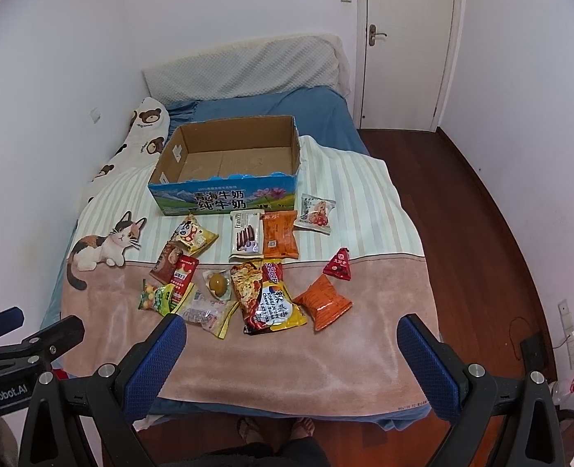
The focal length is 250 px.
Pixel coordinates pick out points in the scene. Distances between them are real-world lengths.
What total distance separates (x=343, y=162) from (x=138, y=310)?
2.106 feet

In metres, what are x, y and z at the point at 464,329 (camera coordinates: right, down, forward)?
(0.902, 0.482, 0.989)

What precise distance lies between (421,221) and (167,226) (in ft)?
4.548

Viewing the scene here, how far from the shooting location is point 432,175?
1.650 meters

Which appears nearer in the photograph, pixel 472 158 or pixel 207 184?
pixel 207 184

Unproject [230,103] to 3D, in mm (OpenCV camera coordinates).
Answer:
(-402, -917, 1597)

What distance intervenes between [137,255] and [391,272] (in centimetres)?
57.9

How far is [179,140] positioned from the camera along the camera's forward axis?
0.635 metres

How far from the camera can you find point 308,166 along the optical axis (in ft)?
2.165

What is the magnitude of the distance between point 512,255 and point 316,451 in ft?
5.442

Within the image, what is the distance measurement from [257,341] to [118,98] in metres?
1.715

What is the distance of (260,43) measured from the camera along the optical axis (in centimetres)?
138.3

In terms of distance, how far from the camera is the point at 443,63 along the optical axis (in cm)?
142.9

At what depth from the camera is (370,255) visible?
1.688 feet

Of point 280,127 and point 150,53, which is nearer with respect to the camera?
point 280,127

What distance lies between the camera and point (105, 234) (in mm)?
556

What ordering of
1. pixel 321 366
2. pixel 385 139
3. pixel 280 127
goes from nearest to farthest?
pixel 321 366 < pixel 280 127 < pixel 385 139

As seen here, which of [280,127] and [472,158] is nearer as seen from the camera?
[280,127]

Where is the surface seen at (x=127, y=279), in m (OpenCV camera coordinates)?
(-0.384, 0.105, 0.514)

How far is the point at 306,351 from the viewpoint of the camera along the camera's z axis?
0.414 metres

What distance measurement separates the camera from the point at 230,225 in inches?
22.51

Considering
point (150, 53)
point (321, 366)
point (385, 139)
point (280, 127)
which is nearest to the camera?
point (321, 366)

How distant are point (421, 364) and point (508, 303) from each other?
159.7 cm
